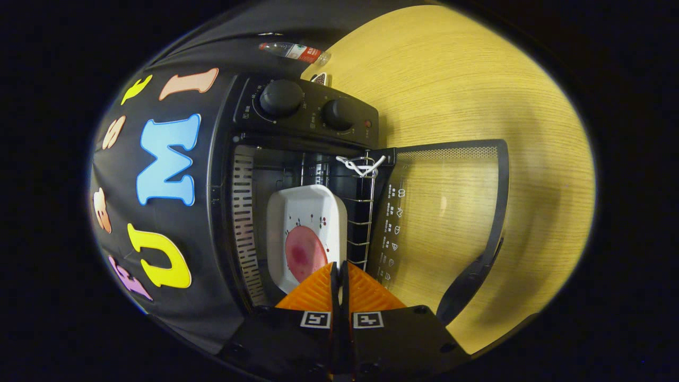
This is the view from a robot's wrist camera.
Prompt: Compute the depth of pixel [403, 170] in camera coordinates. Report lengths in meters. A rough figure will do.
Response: About 0.18 m

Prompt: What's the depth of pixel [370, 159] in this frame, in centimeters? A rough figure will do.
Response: About 16 cm

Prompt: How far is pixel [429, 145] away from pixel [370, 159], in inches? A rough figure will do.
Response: About 2 in

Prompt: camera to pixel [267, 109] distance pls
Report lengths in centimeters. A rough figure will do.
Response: About 11 cm

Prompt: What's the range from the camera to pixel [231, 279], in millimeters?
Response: About 116 mm

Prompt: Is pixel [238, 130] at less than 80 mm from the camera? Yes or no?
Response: No

